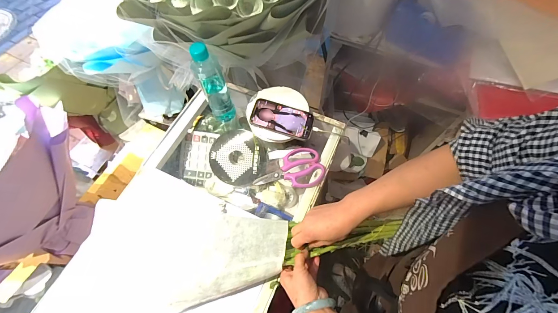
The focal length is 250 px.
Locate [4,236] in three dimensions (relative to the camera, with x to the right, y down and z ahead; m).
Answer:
(-0.723, 0.211, 0.671)

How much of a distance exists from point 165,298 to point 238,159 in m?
0.35

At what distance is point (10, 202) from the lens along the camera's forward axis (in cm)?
64.1

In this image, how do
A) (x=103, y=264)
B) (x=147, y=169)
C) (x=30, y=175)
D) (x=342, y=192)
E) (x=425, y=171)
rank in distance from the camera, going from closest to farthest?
(x=425, y=171)
(x=103, y=264)
(x=147, y=169)
(x=30, y=175)
(x=342, y=192)

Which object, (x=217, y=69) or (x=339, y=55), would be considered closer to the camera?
(x=217, y=69)

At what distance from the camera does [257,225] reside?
1.603 ft

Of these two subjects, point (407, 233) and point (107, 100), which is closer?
point (407, 233)

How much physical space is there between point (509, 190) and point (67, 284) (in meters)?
0.68

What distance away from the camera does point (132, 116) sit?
1.28 meters

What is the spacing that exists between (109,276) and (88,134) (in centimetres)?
145.1

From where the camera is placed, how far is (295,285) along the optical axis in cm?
40.2

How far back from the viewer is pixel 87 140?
68.14 inches

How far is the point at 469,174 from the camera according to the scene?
331mm

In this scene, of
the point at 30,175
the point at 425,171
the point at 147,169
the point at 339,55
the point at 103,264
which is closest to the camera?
the point at 425,171

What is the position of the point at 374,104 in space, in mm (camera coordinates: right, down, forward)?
(343, -187, 915)

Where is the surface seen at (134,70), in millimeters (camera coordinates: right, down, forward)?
(-514, -306, 903)

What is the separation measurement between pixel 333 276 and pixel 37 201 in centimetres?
108.6

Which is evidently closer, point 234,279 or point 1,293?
point 234,279

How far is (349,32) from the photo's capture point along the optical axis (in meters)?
0.82

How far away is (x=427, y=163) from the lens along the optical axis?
0.36 meters

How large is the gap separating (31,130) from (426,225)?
0.92 metres

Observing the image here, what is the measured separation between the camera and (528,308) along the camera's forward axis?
186 millimetres

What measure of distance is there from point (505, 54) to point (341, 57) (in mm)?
467
